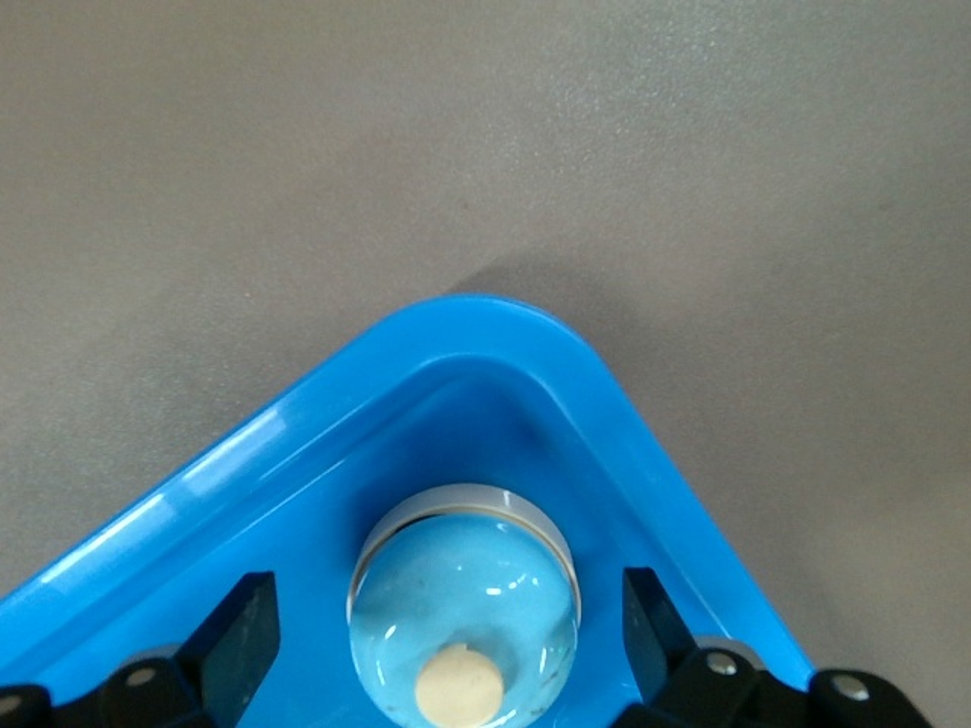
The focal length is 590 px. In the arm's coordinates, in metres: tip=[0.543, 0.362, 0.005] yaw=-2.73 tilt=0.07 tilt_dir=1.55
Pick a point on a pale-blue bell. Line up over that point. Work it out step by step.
Pale-blue bell: at (463, 599)
Where the gripper would land: (450, 580)
Error right in the picture: about 0.005 m
Error up in the picture: about 0.009 m (as if seen from straight overhead; perspective puts the point's pixel below the landing spot)
Picture right, in the arm's axes = (cos(yaw), sin(yaw)) = (cos(-2.73), sin(-2.73)) = (-0.916, -0.400)
Picture up, in the arm's axes = (-sin(yaw), cos(yaw)) = (0.400, -0.916)
Move = error right * picture right + error up * picture up = 0.005 * (-0.916, -0.400) + 0.009 * (0.400, -0.916) = (-0.001, -0.010) m
Target = tip + move = (0.543, 0.362) + (-0.001, -0.010) = (0.542, 0.352) m
Length of the move = sqrt((-0.001)^2 + (-0.010)^2) = 0.010 m
Lined up already (within 0.02 m)? 0.010 < 0.02, so yes
